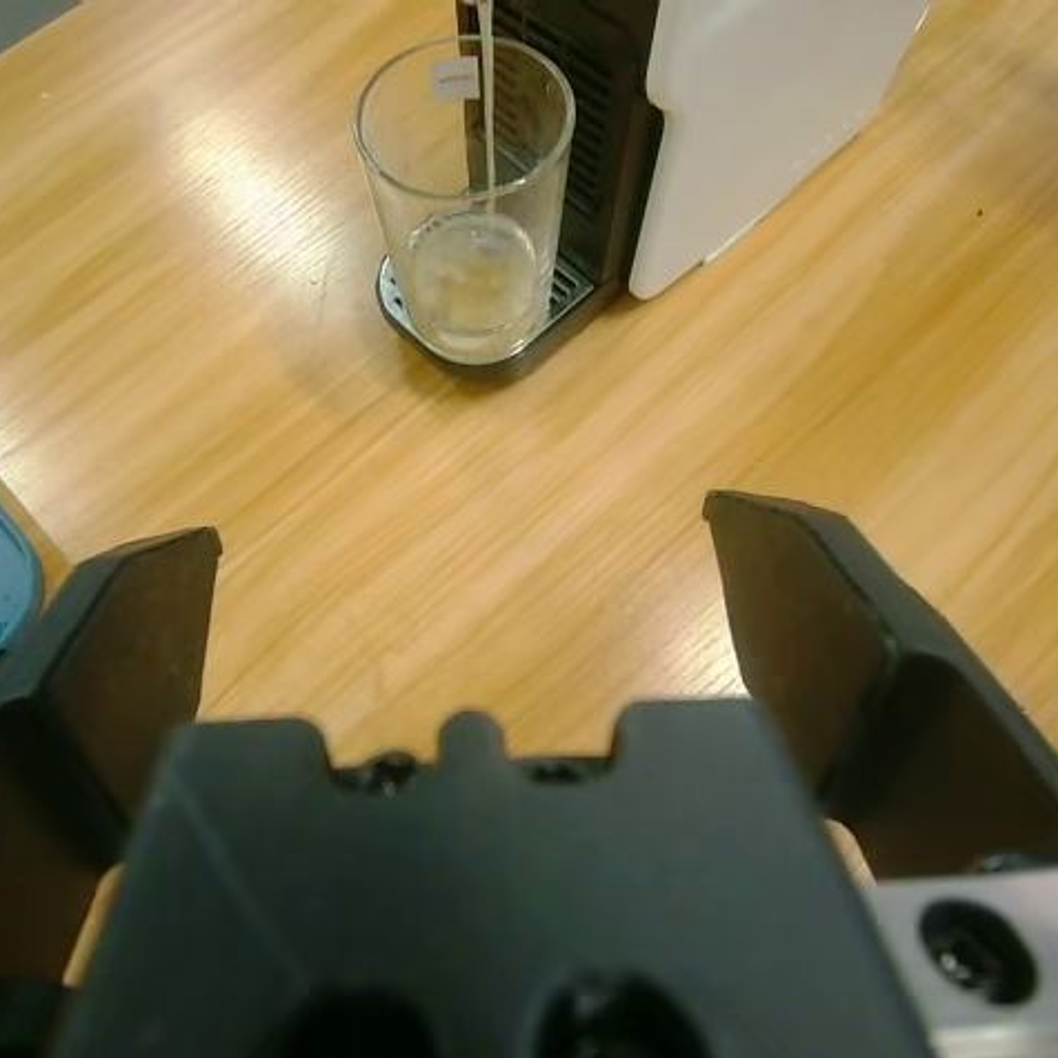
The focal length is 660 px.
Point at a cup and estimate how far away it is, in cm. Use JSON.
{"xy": [467, 212], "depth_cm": 21.2}
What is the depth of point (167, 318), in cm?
32.8
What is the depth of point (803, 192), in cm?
33.1
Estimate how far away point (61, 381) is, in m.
0.320
